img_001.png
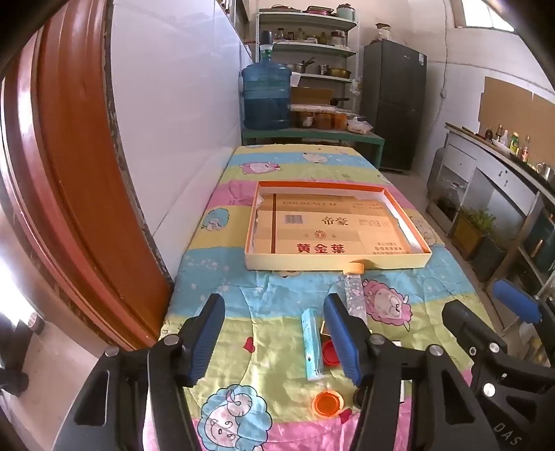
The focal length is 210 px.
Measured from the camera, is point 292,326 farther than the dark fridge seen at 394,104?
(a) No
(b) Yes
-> a
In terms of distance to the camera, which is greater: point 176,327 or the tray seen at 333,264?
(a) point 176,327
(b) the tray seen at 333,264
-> b
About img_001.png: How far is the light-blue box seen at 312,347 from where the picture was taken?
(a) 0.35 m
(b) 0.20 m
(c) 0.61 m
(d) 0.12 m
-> b
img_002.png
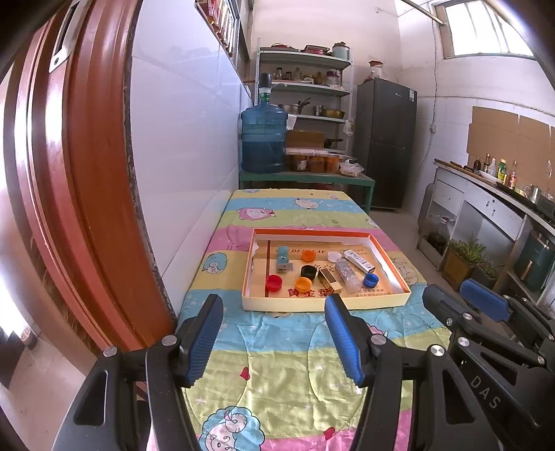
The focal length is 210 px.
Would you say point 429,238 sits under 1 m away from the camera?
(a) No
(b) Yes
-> a
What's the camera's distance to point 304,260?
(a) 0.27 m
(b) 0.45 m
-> b
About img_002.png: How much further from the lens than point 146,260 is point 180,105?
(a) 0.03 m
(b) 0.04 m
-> b
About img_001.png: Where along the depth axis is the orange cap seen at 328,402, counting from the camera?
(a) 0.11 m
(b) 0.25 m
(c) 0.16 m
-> c
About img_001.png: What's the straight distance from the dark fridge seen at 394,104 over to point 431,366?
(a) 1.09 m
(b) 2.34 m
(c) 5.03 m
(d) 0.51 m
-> b
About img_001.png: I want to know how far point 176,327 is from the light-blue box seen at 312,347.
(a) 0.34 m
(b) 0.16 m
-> b
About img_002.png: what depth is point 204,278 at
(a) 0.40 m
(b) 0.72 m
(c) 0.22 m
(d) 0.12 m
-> a
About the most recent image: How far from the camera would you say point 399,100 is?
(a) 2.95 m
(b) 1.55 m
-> b
